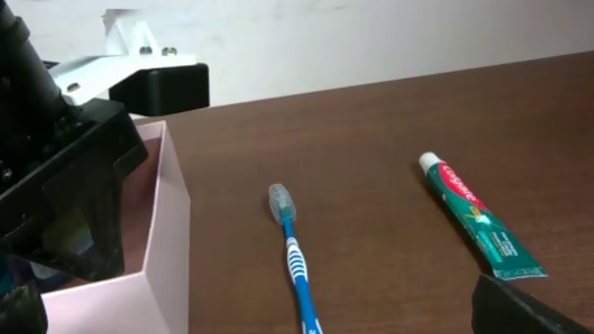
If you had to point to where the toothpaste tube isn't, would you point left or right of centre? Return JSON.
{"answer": "left"}
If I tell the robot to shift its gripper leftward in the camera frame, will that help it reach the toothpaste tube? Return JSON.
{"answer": "no"}
